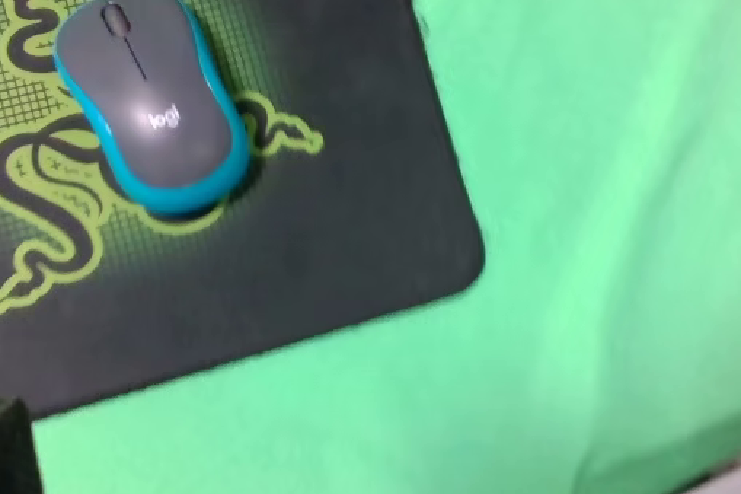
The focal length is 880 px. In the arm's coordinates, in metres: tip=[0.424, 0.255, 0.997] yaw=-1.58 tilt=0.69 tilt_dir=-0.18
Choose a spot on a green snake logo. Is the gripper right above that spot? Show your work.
Green snake logo: pixel (45, 172)
Where the gripper would land: (291, 470)
Offset right in the image ≈ -0.101 m
Offset up in the image ≈ 0.115 m
Image right, in the arm's axes = (cos(yaw), sin(yaw)) = (cos(-1.58), sin(-1.58)) = (-0.009, -1.000)
Image up, in the arm's axes = (-sin(yaw), cos(yaw)) = (1.000, -0.009)
Move = offset right × image right + offset up × image up = -0.101 × (-0.009, -1.000) + 0.115 × (1.000, -0.009) = (0.116, 0.100) m
New position = tip + move = (0.424, 0.255) + (0.116, 0.100) = (0.540, 0.355) m
Length of the move = √(0.116² + 0.100²) = 0.153 m
Lined up (within 0.02 m)? 0.153 ≥ 0.02, so no
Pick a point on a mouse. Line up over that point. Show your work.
Mouse: pixel (133, 56)
Where the gripper would land: (291, 470)
Offset right in the image ≈ -0.065 m
Offset up in the image ≈ 0.148 m
Image right, in the arm's axes = (cos(yaw), sin(yaw)) = (cos(-1.58), sin(-1.58)) = (-0.009, -1.000)
Image up, in the arm's axes = (-sin(yaw), cos(yaw)) = (1.000, -0.009)
Move = offset right × image right + offset up × image up = -0.065 × (-0.009, -1.000) + 0.148 × (1.000, -0.009) = (0.149, 0.064) m
New position = tip + move = (0.424, 0.255) + (0.149, 0.064) = (0.573, 0.319) m
Length of the move = √(0.149² + 0.064²) = 0.162 m
Lined up before the move (within 0.02 m)? 0.162 ≥ 0.02, so no
